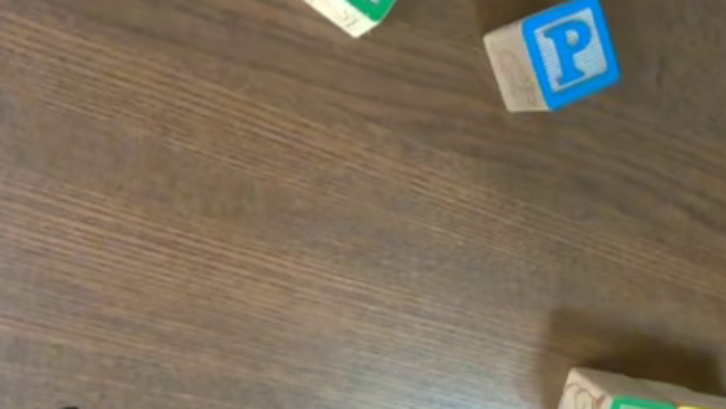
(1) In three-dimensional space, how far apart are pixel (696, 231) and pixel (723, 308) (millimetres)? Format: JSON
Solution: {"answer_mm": 39}
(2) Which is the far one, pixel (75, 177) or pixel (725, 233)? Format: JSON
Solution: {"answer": "pixel (725, 233)"}
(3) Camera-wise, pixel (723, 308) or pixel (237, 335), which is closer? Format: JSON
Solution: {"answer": "pixel (237, 335)"}
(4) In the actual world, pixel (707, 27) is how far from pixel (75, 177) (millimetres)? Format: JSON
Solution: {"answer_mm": 245}
